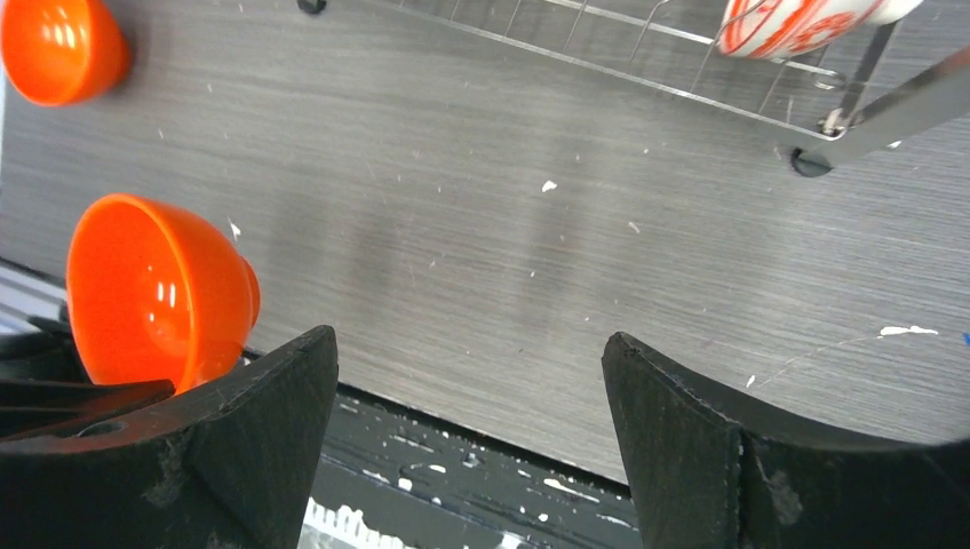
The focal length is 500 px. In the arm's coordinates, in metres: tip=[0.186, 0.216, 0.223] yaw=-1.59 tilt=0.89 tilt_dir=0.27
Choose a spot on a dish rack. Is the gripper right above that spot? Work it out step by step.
Dish rack: pixel (796, 97)
Where the gripper would land: (572, 296)
Offset right in the picture ~ 0.136 m
Offset up in the picture ~ 0.125 m
Picture right, in the arm's axes = (cos(yaw), sin(yaw)) = (cos(-1.59), sin(-1.59)) = (-0.019, -1.000)
Picture up, in the arm's axes = (-sin(yaw), cos(yaw)) = (1.000, -0.019)
Move = offset right * picture right + offset up * picture up = 0.136 * (-0.019, -1.000) + 0.125 * (1.000, -0.019) = (0.122, -0.138) m
New position = tip + move = (0.186, 0.216) + (0.122, -0.138) = (0.308, 0.078) m
Length of the move = sqrt(0.122**2 + (-0.138)**2) = 0.184 m
Lined up (within 0.02 m)? 0.184 >= 0.02, so no
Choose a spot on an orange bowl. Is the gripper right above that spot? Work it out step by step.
Orange bowl: pixel (163, 286)
Where the gripper would land: (572, 296)
Offset right in the picture ~ -0.201 m
Offset up in the picture ~ 0.010 m
Picture right, in the arm's axes = (cos(yaw), sin(yaw)) = (cos(-1.59), sin(-1.59)) = (-0.019, -1.000)
Picture up, in the arm's axes = (-sin(yaw), cos(yaw)) = (1.000, -0.019)
Move = offset right * picture right + offset up * picture up = -0.201 * (-0.019, -1.000) + 0.010 * (1.000, -0.019) = (0.014, 0.201) m
New position = tip + move = (0.186, 0.216) + (0.014, 0.201) = (0.200, 0.417) m
Length of the move = sqrt(0.014**2 + 0.201**2) = 0.201 m
Lined up (within 0.02 m)? 0.201 >= 0.02, so no
